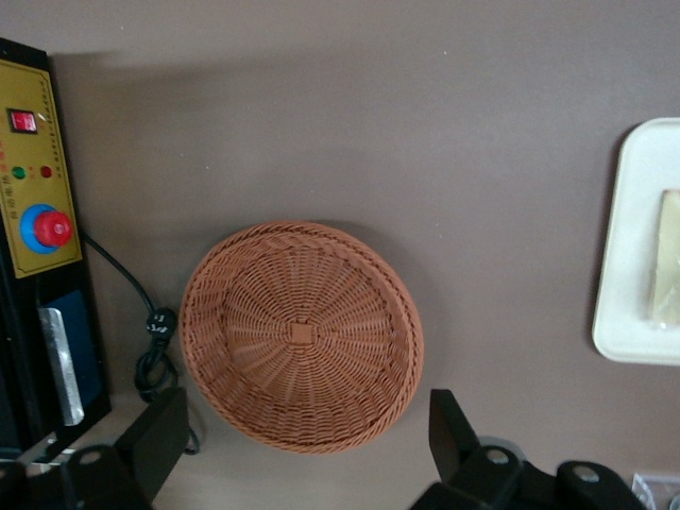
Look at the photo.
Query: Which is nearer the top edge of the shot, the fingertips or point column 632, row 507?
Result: The fingertips are nearer the top of the shot than point column 632, row 507.
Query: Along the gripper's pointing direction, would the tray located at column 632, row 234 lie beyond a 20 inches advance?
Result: no
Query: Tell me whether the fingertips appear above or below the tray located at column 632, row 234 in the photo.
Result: The fingertips appear below the tray located at column 632, row 234 in the photo.
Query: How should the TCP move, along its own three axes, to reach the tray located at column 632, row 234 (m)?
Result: Shift 0.329 metres right, 0.033 metres up and 0.290 metres forward.
